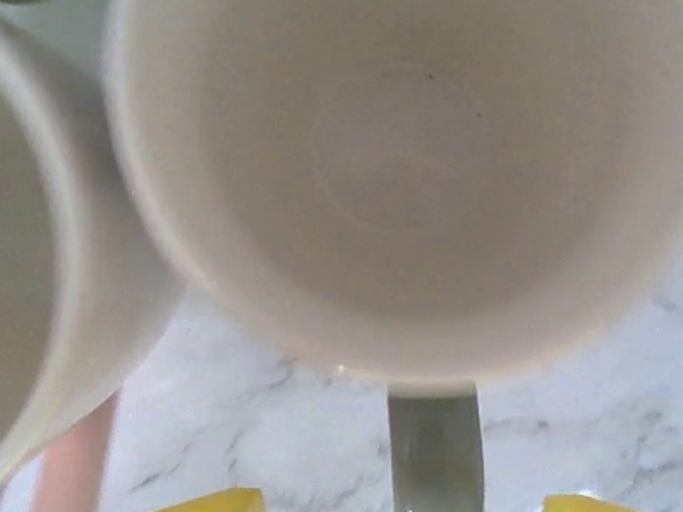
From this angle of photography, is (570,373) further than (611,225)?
Yes

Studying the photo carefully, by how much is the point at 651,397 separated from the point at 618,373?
1.2 centimetres

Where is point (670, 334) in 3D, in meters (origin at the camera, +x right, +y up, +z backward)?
(0.094, -0.022, -0.185)

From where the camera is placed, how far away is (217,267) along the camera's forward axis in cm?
9.1

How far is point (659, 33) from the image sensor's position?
89 millimetres

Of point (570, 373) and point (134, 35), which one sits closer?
point (134, 35)

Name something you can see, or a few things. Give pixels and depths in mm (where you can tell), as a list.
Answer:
- grey handle [436,466]
- mug [419,105]: 180 mm

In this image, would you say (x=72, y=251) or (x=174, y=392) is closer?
(x=72, y=251)

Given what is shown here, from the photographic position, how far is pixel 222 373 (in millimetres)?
191

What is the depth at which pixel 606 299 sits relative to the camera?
0.086m

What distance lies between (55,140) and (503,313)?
2.47 inches

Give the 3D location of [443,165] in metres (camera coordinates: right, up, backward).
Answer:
(0.028, 0.024, -0.180)

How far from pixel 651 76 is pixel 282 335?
0.063 meters

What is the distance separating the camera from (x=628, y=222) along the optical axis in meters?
0.091

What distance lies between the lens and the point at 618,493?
187 millimetres

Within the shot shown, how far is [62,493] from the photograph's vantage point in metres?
0.194

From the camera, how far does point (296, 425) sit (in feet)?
0.626

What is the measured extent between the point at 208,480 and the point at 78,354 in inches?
4.48
